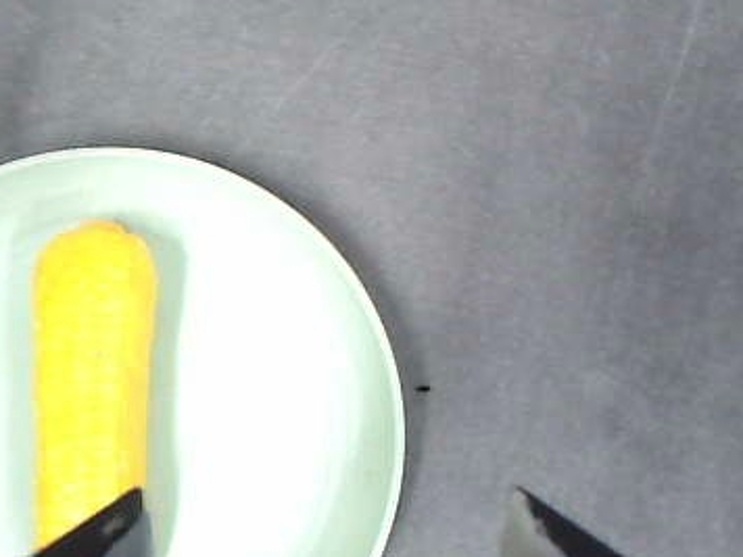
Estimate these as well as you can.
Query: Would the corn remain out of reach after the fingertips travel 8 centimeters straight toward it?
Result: Yes
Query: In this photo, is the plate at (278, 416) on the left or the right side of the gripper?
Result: Left
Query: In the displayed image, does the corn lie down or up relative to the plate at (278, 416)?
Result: Up
